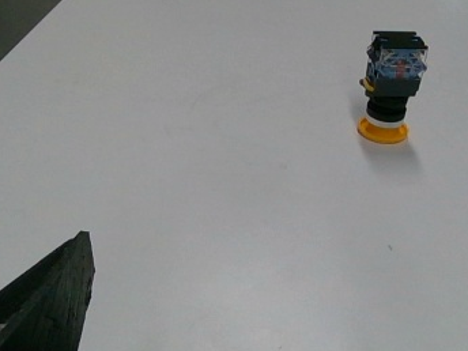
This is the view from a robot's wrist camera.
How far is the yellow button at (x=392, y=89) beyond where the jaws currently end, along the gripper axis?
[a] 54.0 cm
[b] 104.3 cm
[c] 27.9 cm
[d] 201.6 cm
[c] 27.9 cm

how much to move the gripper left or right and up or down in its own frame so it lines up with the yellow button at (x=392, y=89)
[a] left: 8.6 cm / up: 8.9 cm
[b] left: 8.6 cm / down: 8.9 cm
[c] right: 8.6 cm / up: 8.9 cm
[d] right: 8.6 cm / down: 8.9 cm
[d] right: 8.6 cm / down: 8.9 cm

